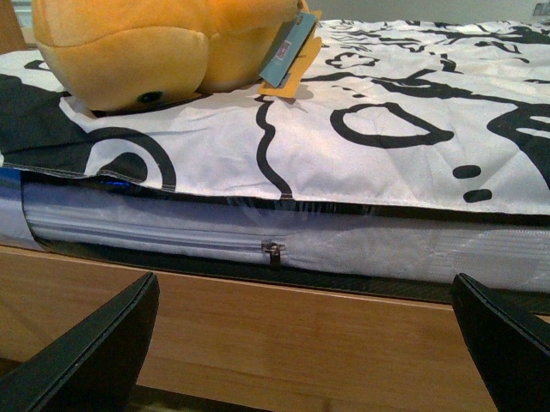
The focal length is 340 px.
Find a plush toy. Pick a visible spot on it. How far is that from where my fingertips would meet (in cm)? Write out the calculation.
Where the fingertips would meet: at (301, 286), depth ≈ 10.0 cm
Plush toy: at (123, 55), depth ≈ 21.4 cm
Forward = object depth − fingertip depth = 21.4 − 10.0 = 11.4 cm
Right of the fingertips ≈ -10.3 cm
Down from the fingertips ≈ -12.0 cm
Total distance = √(forward² + right² + down²) = √(11.4² + (-10.3)² + (-12.0)²) = 19.5 cm
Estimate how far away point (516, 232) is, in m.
0.199
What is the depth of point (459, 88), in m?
0.293
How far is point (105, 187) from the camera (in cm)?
23.6
